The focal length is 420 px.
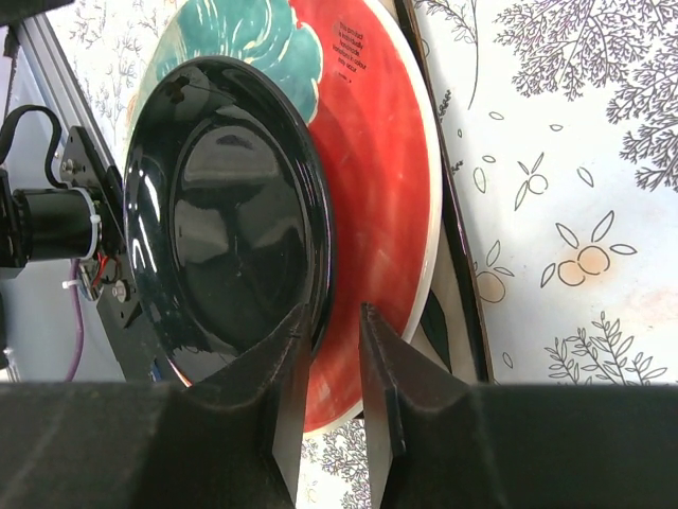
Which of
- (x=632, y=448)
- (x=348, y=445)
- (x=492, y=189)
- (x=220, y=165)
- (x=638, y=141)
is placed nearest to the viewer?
(x=632, y=448)

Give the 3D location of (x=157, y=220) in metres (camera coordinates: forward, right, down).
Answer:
(0.219, -0.096, -0.021)

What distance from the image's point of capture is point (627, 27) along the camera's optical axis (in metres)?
0.125

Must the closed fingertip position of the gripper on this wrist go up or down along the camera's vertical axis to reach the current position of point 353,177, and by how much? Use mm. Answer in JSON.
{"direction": "up", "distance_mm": 52}

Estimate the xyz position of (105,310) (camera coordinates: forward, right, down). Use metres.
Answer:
(0.403, -0.228, 0.050)

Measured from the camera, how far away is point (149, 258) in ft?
0.736

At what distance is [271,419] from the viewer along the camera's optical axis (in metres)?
0.064

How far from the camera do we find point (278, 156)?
0.164 metres

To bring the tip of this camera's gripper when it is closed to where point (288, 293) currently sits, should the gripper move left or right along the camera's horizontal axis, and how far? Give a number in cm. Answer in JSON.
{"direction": "left", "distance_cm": 1.9}

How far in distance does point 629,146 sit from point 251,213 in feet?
0.458

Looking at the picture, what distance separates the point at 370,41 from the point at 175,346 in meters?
0.166

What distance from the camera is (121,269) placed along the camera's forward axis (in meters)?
0.363

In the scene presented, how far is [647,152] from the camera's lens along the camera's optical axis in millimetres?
125

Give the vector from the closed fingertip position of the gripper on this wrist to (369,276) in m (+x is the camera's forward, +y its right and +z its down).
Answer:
(0.013, 0.013, -0.013)

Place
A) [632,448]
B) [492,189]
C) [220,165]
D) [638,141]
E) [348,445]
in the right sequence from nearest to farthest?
[632,448]
[638,141]
[492,189]
[220,165]
[348,445]

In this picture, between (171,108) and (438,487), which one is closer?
(438,487)

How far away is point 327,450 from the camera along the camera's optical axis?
225 millimetres

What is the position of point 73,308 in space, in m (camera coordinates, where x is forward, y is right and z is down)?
(0.465, -0.300, 0.055)

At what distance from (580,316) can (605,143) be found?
5.7 centimetres

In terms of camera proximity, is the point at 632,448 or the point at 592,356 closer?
the point at 632,448

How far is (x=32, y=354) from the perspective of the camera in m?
0.598

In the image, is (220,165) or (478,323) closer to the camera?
(478,323)

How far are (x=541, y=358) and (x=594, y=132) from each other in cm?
8.0

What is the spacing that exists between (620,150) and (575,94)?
2.3 cm

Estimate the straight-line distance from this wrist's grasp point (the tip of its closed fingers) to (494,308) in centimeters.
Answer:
6.2

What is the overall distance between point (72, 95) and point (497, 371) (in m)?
0.459

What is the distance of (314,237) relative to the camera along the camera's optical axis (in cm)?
14.9
